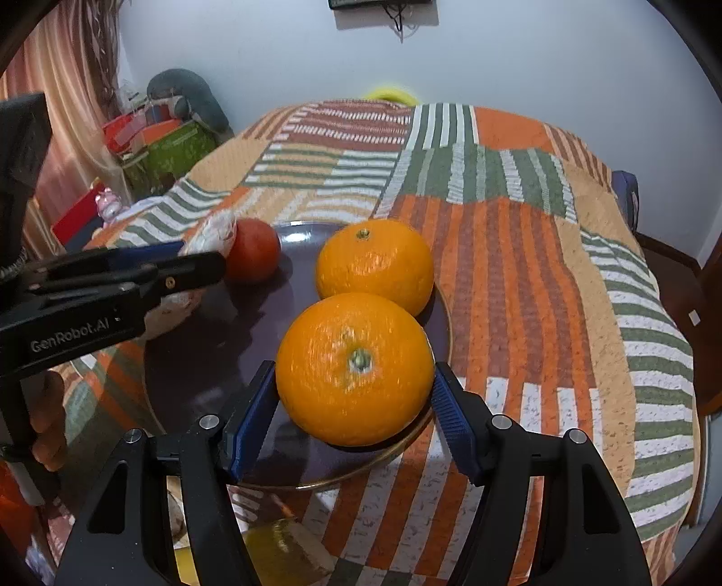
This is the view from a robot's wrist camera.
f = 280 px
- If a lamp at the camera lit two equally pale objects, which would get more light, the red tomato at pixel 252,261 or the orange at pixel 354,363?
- the orange
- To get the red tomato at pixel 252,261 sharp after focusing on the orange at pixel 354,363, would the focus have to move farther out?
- yes
